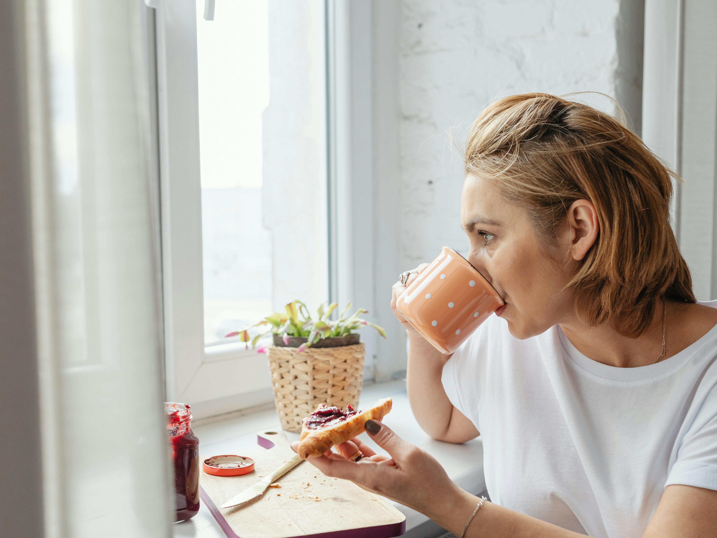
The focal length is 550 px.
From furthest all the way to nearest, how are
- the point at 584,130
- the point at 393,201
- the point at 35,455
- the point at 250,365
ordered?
1. the point at 393,201
2. the point at 250,365
3. the point at 584,130
4. the point at 35,455

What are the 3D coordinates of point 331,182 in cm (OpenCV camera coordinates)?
(-8, -24, 155)

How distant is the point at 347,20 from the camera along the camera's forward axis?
4.87ft

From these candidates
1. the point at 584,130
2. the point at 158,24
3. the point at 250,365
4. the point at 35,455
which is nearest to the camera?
the point at 35,455

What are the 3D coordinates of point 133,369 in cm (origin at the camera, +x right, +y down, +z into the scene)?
(-17, 7, 41)

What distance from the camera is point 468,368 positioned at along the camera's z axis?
3.58 ft

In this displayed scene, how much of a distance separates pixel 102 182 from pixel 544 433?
847 mm

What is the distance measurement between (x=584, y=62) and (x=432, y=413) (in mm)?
912

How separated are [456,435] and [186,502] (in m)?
0.59

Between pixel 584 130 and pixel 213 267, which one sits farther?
pixel 213 267

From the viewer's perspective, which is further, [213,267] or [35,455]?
[213,267]

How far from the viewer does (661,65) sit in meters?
1.26

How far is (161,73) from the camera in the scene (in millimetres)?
1162

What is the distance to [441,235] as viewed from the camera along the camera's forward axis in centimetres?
158

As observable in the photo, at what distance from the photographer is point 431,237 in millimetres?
1611

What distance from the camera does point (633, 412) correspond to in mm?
894

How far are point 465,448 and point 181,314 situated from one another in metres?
0.68

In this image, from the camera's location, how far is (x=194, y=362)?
1250 millimetres

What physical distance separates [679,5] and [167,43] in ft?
3.71

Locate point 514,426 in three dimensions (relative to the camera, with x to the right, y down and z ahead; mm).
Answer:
(281, 284, 994)

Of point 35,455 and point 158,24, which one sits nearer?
point 35,455

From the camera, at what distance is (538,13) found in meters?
1.39

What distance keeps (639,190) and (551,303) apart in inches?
8.3
